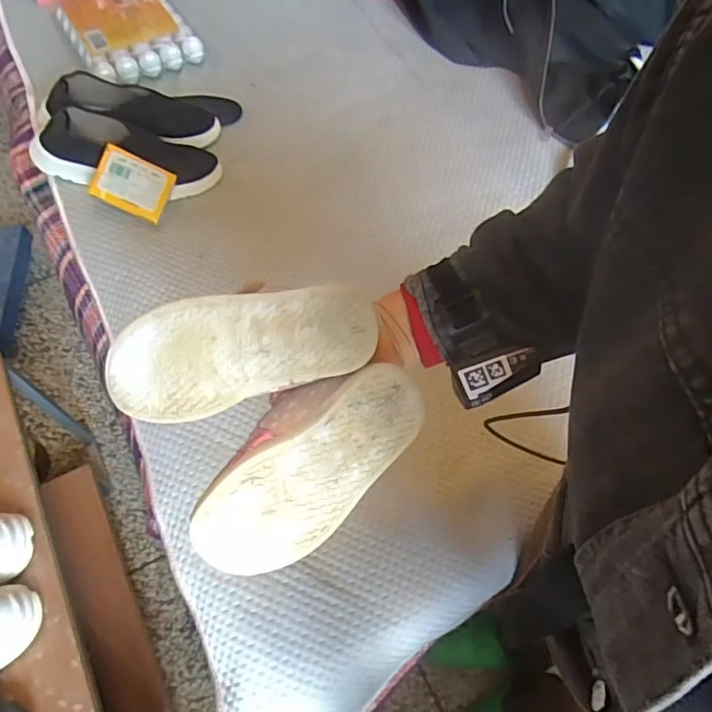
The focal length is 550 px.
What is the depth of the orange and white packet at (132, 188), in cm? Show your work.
Edges: (97, 167), (168, 201)
Physical size across the view ≈ 12.5 cm
Apparent size = √((168 - 97)² + (201 - 167)²) = 79 px
Distance from the camera = focal length · physical size / apparent size = 550 · 12.5 / 79 = 87.0 cm
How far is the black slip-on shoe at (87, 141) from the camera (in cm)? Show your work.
Edges: (37, 134), (214, 185)
Physical size across the view ≈ 31.4 cm
Apparent size = √((214 - 37)² + (185 - 134)²) = 184 px
Distance from the camera = focal length · physical size / apparent size = 550 · 31.4 / 184 = 93.9 cm
